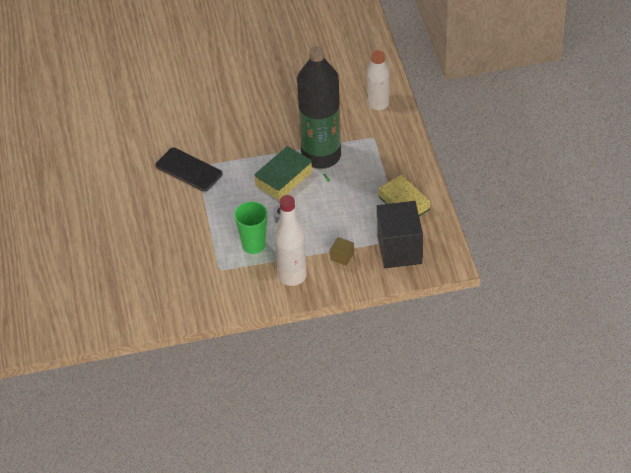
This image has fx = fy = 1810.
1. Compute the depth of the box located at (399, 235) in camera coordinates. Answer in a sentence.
The distance between the lens and the box located at (399, 235) is 3.67 m.
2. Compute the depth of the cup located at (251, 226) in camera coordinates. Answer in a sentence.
The distance between the lens and the cup located at (251, 226) is 3.69 m.
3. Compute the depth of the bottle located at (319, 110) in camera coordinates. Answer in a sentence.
The distance between the lens and the bottle located at (319, 110) is 3.79 m.
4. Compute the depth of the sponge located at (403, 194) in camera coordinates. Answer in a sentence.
The distance between the lens and the sponge located at (403, 194) is 3.83 m.
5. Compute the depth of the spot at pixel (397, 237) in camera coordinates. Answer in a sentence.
The distance between the lens and the spot at pixel (397, 237) is 3.67 m.
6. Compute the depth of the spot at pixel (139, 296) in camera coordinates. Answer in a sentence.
The distance between the lens and the spot at pixel (139, 296) is 3.71 m.
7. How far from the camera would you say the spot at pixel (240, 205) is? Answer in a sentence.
Looking through the camera, the spot at pixel (240, 205) is about 3.73 m away.
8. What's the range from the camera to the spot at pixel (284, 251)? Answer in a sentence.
The spot at pixel (284, 251) appears at a camera distance of 3.64 m.
